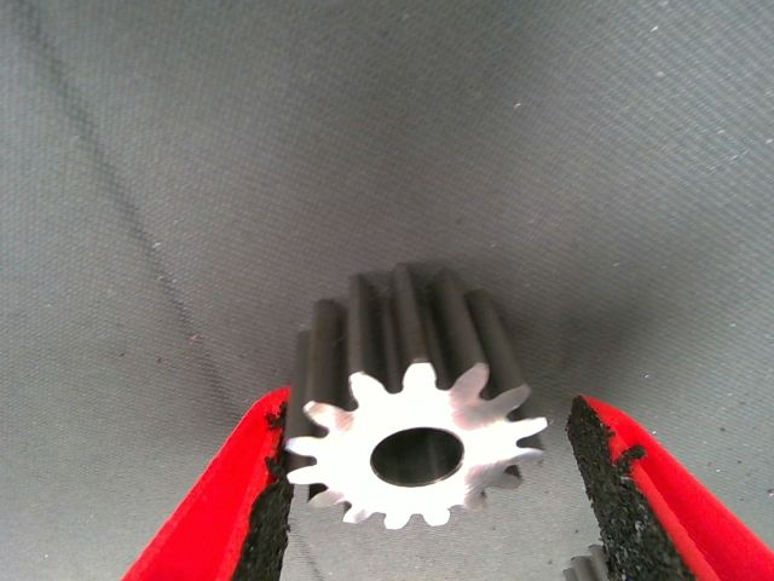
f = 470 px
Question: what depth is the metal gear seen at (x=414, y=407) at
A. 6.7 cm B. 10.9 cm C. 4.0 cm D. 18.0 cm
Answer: A

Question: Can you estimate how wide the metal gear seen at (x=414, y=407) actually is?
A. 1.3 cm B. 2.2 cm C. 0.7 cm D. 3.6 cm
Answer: D

